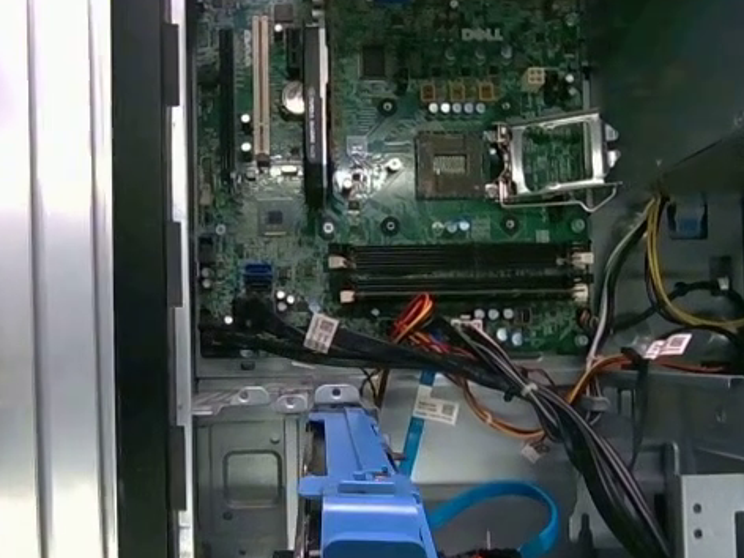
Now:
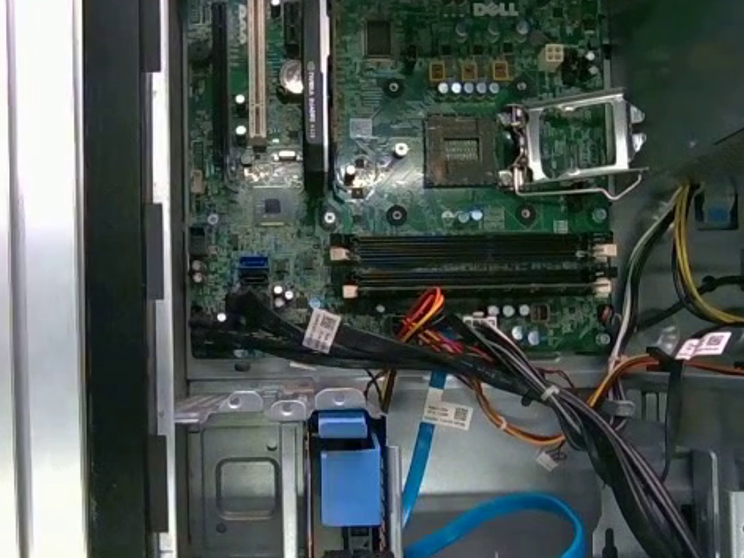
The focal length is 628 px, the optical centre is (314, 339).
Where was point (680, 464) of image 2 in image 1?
[652, 457]
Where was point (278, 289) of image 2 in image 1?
[280, 294]
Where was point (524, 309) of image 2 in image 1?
[508, 313]
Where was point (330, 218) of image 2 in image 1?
[328, 228]
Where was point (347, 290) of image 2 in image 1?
[344, 295]
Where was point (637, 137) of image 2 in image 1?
[612, 154]
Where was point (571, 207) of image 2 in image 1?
[552, 218]
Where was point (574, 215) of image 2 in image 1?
[555, 225]
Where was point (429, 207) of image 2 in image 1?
[421, 218]
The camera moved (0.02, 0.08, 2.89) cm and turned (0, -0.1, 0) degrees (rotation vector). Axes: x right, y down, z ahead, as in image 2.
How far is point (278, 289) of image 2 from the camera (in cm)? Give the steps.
Same point in image 1: (280, 294)
Lens distortion: small
With the camera's turn undone = (280, 294) rotated by (0, 0.1, 0) degrees = (281, 294)
Shift in y = 294 − 289 = 5 px, too small to triangulate
Estimated depth ≈ 34.9 cm
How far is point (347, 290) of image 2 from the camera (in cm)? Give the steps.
Same point in image 1: (344, 295)
Lens distortion: small
With the camera's turn undone = (344, 295) rotated by (0, 0.1, 0) degrees = (345, 295)
Shift in y = 295 − 290 = 5 px, too small to triangulate
Estimated depth ≈ 33.8 cm
